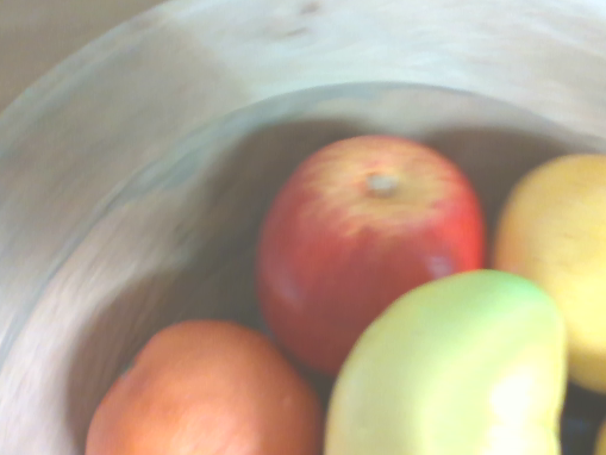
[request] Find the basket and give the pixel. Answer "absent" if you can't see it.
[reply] (107, 218)
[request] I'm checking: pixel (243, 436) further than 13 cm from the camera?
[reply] Yes.
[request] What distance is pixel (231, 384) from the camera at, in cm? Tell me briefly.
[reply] The depth is 22 cm.
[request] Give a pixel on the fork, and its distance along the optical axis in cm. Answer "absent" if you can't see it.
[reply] absent
